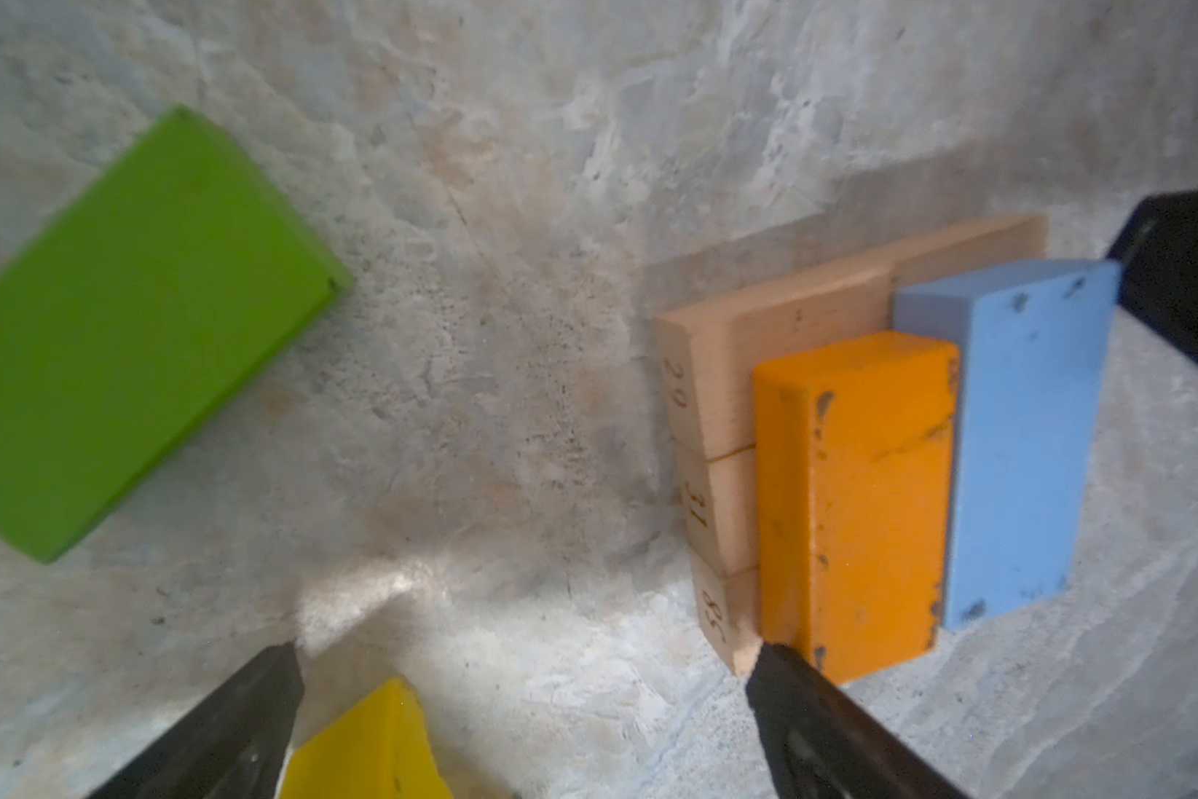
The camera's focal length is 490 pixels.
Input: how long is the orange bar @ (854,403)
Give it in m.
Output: 0.059 m.
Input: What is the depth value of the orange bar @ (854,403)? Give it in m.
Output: 0.079 m.
